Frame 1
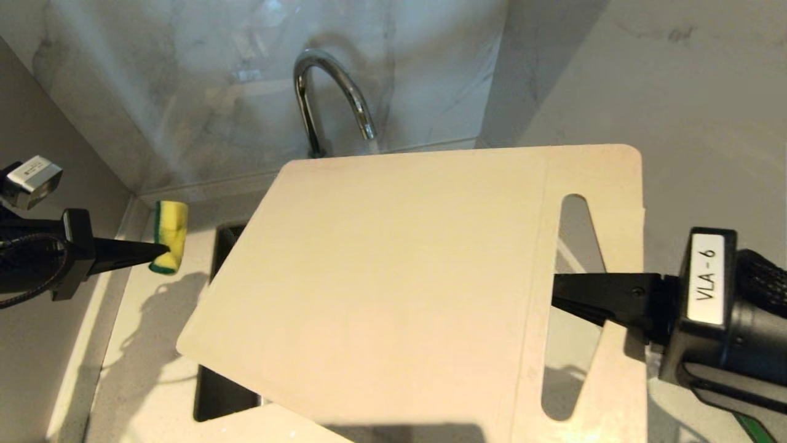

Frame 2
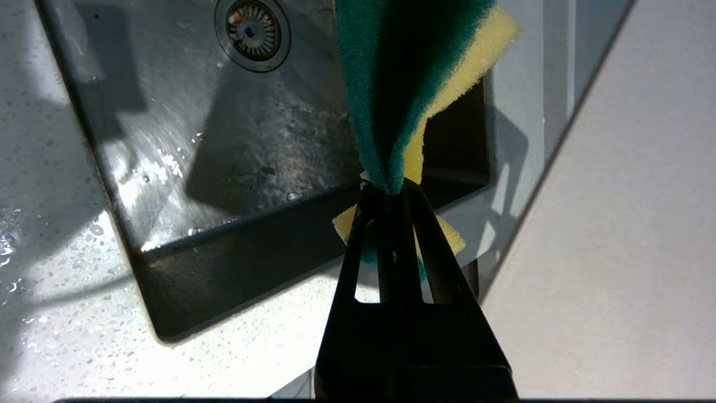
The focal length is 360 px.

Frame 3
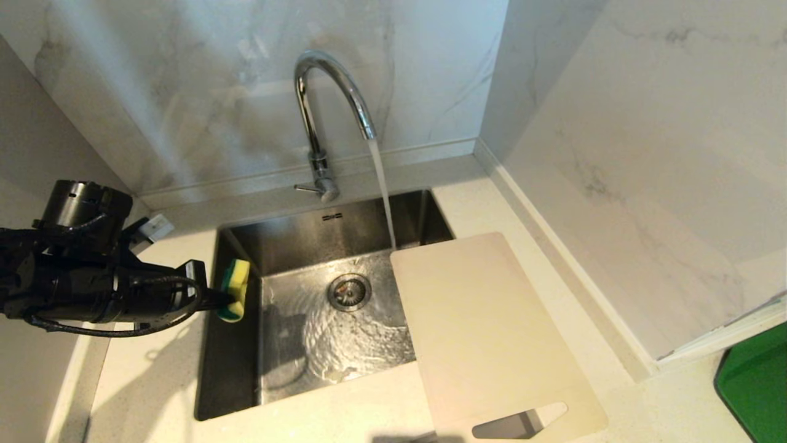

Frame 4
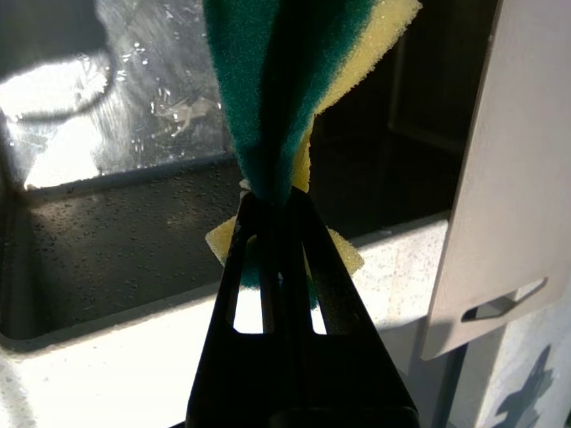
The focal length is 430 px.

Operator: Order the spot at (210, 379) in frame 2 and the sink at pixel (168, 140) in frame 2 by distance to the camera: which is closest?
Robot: the spot at (210, 379) in frame 2
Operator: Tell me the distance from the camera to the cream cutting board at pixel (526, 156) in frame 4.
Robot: 15.6 inches
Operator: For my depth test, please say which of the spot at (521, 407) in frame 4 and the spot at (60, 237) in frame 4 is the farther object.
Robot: the spot at (521, 407) in frame 4
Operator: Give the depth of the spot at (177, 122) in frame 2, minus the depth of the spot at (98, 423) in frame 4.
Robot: 8.7 inches
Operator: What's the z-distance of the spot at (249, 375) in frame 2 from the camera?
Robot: 13.3 inches
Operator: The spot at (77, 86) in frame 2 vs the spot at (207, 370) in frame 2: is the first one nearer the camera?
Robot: no
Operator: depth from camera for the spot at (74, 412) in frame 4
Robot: 9.5 inches
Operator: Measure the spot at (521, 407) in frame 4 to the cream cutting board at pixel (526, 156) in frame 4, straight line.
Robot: 18.5 inches
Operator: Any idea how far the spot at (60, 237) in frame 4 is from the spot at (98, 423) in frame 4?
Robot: 5.9 inches
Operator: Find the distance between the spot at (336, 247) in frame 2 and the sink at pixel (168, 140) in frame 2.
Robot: 10.3 inches
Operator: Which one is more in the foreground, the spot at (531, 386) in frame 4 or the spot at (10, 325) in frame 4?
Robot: the spot at (10, 325) in frame 4
